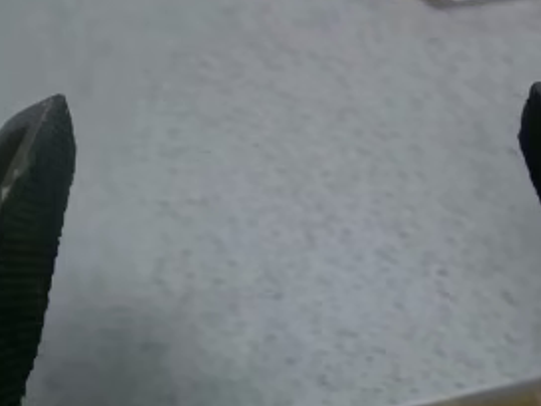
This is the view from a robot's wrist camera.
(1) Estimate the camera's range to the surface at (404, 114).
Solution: 50.3 cm
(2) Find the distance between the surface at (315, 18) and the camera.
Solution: 54.7 cm
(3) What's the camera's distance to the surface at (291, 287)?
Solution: 43.3 cm
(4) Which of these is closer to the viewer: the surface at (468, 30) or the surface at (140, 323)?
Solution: the surface at (140, 323)
